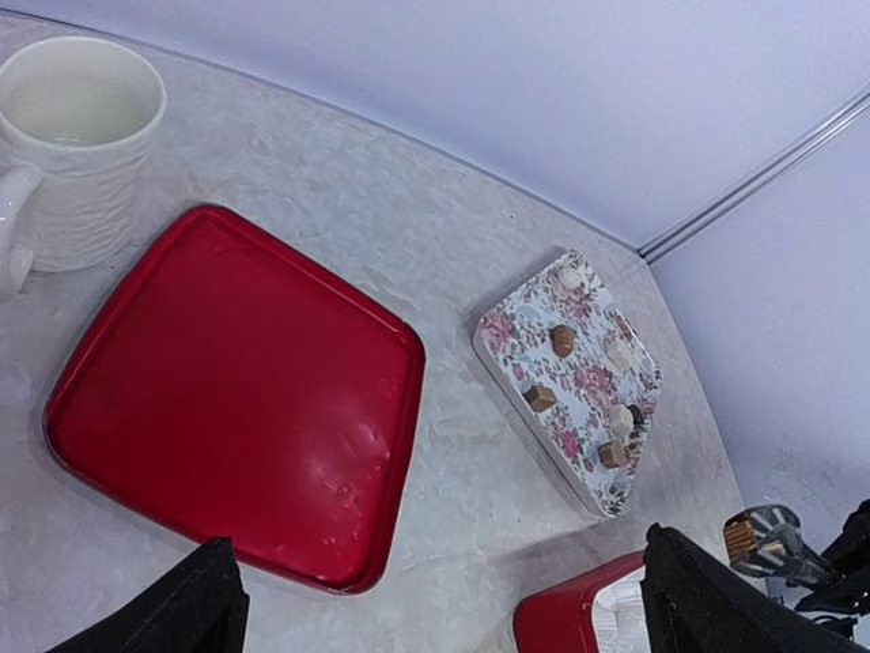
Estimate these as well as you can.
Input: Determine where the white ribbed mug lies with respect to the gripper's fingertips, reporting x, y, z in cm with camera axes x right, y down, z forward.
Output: (-19.3, -17.4, 9.8)
